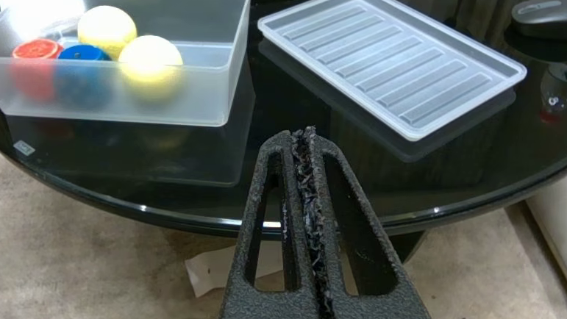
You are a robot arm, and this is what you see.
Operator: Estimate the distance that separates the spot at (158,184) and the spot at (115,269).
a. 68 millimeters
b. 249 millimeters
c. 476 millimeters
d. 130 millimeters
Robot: c
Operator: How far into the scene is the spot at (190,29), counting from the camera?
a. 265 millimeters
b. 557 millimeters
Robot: b
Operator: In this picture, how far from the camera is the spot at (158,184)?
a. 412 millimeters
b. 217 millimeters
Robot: a
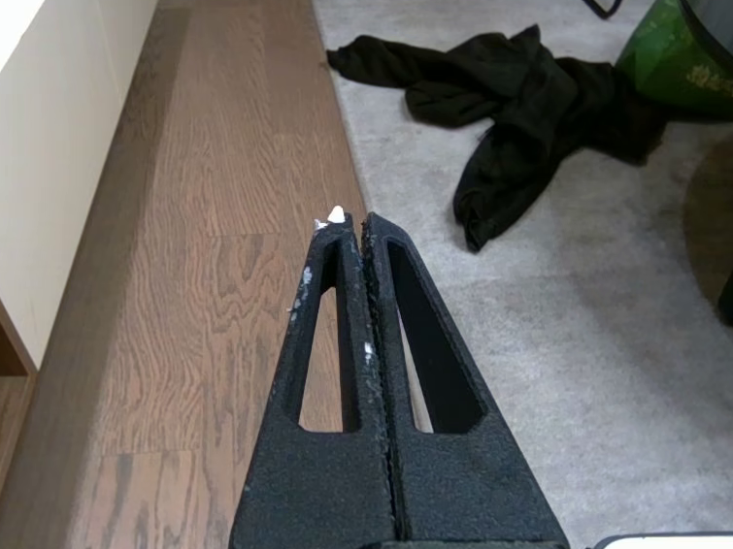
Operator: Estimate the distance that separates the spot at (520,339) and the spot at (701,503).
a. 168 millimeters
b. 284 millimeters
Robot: b
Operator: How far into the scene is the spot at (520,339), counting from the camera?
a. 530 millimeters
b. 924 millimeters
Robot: b
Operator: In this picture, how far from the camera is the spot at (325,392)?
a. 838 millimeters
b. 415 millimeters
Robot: a
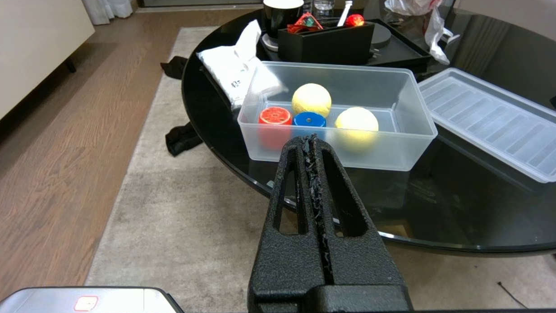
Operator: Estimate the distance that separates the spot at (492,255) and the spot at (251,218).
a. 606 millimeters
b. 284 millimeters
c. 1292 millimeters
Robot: a
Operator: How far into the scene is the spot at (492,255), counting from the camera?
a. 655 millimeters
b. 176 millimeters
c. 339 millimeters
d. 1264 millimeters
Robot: c
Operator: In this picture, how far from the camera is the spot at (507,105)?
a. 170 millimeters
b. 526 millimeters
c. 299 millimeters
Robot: b
